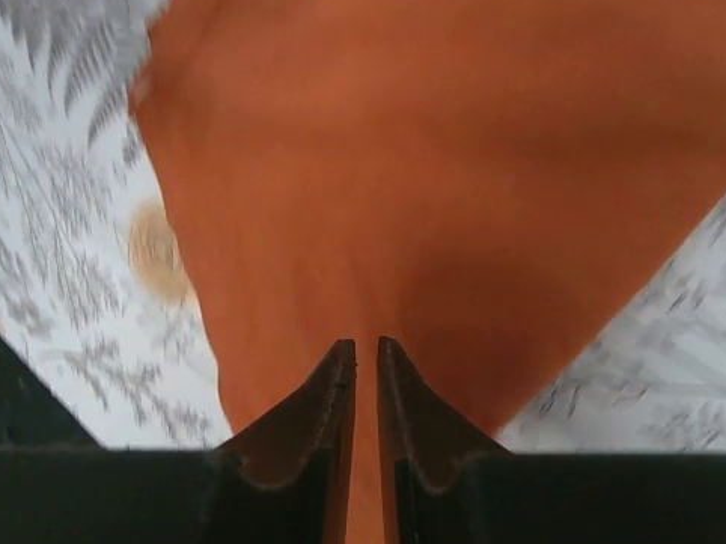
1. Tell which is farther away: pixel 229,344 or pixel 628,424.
Pixel 229,344.
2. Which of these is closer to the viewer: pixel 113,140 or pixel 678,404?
Pixel 678,404.
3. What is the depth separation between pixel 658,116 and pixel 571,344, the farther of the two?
1in.
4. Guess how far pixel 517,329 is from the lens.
6in.
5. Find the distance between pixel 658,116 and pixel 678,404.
3in.
